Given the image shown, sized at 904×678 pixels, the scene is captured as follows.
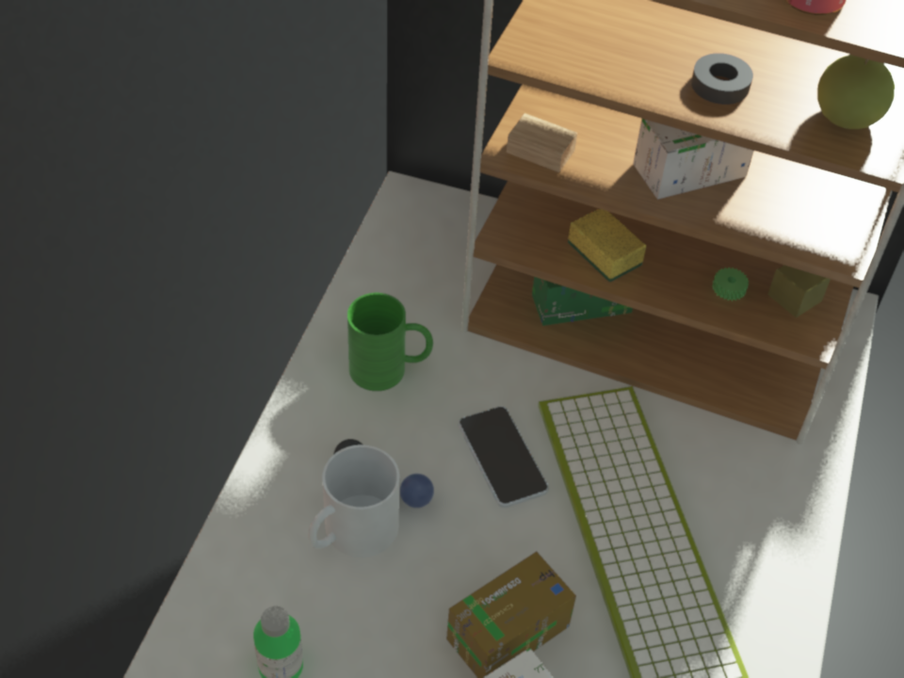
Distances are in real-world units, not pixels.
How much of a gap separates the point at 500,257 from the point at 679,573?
0.453 meters

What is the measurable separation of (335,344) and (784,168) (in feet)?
2.077

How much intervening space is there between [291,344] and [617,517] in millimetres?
1319

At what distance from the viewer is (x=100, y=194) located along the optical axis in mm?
3073

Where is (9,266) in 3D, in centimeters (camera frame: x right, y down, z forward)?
(-97.5, -15.9, 291.6)

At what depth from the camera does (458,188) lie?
200.6 cm

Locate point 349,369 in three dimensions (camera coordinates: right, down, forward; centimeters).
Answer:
(-13.6, 4.1, 175.7)

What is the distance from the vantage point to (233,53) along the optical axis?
3424mm

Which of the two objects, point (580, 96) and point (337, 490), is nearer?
point (580, 96)

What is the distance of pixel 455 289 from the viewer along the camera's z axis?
1.874 meters

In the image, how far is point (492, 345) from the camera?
5.940 feet

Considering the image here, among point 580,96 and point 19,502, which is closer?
point 580,96

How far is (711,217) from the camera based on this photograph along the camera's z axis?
1544 millimetres

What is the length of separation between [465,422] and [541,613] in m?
0.326

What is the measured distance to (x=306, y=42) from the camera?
136.37 inches

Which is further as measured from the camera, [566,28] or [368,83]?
[368,83]

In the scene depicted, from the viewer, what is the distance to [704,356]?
1.796 meters
